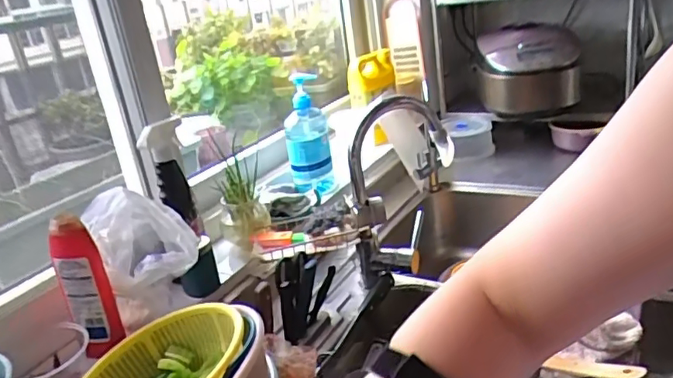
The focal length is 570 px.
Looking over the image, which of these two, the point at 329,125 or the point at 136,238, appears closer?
the point at 136,238

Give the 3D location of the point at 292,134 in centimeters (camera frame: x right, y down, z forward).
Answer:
(-9.7, -12.2, 126.8)

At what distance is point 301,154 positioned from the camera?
131.7cm

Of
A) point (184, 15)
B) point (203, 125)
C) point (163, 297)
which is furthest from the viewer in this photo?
point (184, 15)

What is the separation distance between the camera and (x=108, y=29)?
86.9cm

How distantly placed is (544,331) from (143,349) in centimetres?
55.4

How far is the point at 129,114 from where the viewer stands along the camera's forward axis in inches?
36.37

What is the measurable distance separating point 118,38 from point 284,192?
473 mm

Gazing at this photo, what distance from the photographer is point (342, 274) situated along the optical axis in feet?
3.593

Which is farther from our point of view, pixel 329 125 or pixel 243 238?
pixel 329 125

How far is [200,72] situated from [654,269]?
134.2 centimetres

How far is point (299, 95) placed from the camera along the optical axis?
1.300 m

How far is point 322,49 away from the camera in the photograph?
1.756m

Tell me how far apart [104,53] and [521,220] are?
0.756 meters

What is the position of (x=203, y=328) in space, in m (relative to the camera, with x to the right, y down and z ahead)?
(-0.178, 0.187, 0.763)

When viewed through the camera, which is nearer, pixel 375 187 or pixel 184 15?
pixel 375 187

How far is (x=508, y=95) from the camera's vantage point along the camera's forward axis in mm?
1585

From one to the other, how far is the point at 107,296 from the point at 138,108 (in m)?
0.307

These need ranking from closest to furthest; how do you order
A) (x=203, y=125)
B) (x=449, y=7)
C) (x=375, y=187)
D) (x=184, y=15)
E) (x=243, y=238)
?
(x=243, y=238) → (x=203, y=125) → (x=375, y=187) → (x=184, y=15) → (x=449, y=7)

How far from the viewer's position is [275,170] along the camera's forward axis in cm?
137.5

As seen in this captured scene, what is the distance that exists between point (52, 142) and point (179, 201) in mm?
672

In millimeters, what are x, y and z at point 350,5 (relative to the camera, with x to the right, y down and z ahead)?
(35, -468, 1444)

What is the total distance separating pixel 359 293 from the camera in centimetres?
104.7
